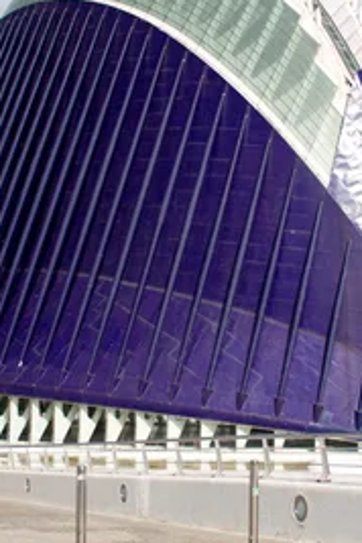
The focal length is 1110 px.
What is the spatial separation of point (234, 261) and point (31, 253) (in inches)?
366

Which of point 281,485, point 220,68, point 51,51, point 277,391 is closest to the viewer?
point 281,485

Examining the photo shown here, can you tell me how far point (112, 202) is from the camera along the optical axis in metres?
38.0

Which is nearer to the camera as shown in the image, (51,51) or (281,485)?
(281,485)

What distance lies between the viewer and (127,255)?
36.4 metres

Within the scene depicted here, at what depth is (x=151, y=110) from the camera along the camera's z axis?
127ft

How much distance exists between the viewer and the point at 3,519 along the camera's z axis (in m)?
18.8

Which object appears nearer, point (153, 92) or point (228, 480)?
point (228, 480)

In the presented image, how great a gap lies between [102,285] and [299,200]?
7212 millimetres

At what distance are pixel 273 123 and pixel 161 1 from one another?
8.84 m

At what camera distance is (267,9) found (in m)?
40.0

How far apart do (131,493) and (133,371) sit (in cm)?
1426

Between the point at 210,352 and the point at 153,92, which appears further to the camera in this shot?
the point at 153,92

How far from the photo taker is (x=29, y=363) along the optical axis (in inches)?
1471

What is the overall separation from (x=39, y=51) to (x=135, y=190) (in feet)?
37.5

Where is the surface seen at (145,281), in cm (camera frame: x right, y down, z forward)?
(-113, 32, 3543)

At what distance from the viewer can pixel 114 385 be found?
3412cm

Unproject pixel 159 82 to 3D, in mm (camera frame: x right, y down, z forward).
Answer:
(-757, -6711, 39257)

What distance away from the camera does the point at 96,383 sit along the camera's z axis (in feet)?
114

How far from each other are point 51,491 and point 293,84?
59.3 ft

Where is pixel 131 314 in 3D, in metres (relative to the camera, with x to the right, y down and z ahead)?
(-1.58, 1.34, 35.24)

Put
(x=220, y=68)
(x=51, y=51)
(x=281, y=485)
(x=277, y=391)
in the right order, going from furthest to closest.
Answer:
(x=51, y=51)
(x=220, y=68)
(x=277, y=391)
(x=281, y=485)

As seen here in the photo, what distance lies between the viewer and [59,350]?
3651 cm
